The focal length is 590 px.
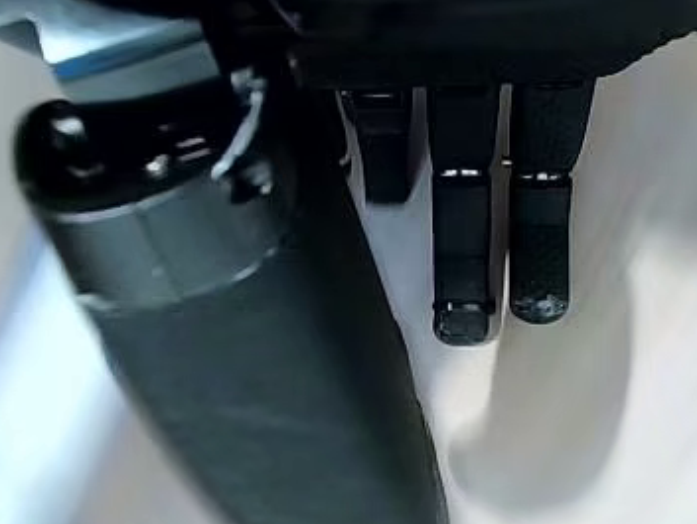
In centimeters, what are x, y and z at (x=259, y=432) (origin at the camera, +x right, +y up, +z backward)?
(-1.2, -2.3, -8.4)

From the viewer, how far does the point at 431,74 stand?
0.070m

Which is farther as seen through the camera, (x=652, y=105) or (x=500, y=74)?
(x=652, y=105)

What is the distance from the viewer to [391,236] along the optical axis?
16.8 cm

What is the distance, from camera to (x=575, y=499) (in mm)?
147

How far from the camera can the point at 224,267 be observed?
6.9cm

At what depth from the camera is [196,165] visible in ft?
0.208

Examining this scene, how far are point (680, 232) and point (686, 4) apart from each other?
0.089m

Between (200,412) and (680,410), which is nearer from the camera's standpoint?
(200,412)

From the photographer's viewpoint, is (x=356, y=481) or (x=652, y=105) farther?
(x=652, y=105)

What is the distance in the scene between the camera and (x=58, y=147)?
0.068m

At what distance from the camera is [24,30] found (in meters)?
0.063

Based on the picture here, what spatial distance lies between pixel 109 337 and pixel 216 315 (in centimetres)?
1.2

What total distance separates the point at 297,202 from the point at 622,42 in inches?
1.64

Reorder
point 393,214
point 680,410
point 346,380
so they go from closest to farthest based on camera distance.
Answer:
point 346,380 < point 680,410 < point 393,214

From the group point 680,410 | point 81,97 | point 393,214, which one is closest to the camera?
point 81,97

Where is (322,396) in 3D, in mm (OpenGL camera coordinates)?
(-3, -18, -83)

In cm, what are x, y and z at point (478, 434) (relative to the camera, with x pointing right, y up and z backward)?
(3.7, -4.8, -16.6)

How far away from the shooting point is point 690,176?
0.132 meters

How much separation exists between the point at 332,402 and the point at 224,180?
0.036 metres

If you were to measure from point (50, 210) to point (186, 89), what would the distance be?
0.019 meters

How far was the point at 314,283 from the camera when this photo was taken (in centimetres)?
7.4
